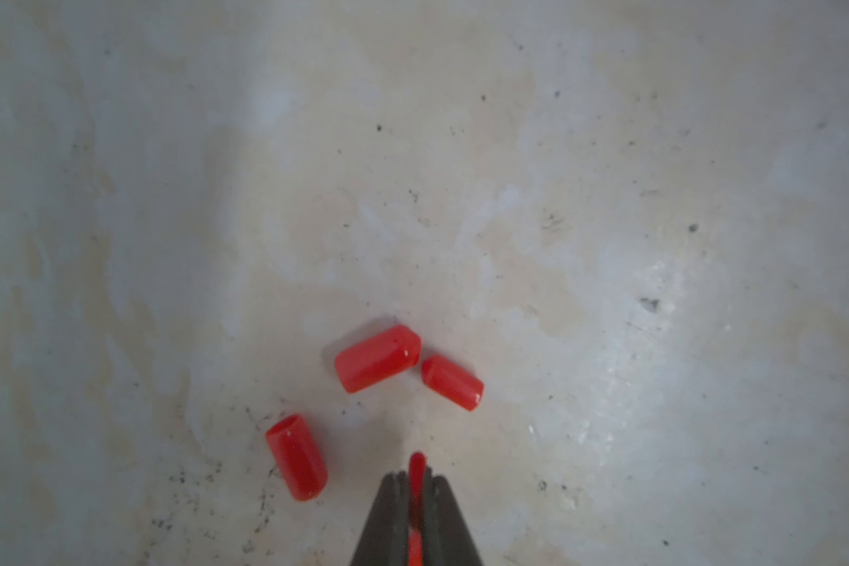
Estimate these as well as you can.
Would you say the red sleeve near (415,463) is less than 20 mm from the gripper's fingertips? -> yep
